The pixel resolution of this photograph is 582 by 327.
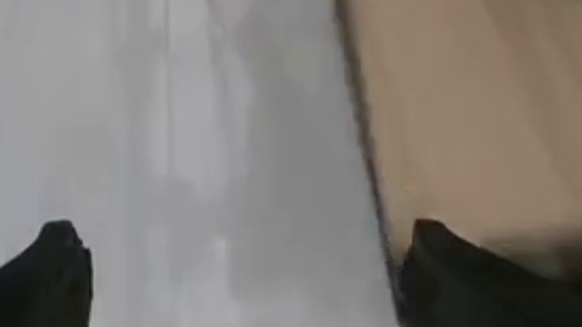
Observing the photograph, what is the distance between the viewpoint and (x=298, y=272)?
0.770ft

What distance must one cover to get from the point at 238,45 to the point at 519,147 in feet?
0.474

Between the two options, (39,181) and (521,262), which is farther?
(39,181)

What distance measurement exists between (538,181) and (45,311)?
0.146m

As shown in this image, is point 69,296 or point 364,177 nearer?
point 69,296

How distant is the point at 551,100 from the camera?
0.203 metres

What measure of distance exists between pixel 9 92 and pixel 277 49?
13.0 cm

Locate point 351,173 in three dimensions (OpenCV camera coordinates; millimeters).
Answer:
(20, 3, 255)

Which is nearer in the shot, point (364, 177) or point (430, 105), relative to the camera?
point (430, 105)

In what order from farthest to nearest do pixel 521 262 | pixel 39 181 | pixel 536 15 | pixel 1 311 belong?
pixel 39 181 > pixel 536 15 > pixel 521 262 > pixel 1 311

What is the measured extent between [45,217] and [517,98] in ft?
0.579

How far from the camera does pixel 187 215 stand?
25.5 cm

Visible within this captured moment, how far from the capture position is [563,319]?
7.8 centimetres

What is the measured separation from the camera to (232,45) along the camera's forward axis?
305 mm

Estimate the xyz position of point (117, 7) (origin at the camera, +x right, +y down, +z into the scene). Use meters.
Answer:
(-0.088, -0.079, 0.336)

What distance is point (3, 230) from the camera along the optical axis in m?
0.265

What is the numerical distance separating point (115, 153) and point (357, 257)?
110mm

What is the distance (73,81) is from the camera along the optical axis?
1.016 ft

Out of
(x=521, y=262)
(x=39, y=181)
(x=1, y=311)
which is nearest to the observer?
(x=1, y=311)

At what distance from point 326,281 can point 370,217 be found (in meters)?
0.028

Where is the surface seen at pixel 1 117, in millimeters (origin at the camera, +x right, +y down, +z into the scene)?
(-136, -21, 305)

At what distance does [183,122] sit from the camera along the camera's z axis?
283 millimetres

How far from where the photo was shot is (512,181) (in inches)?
7.52
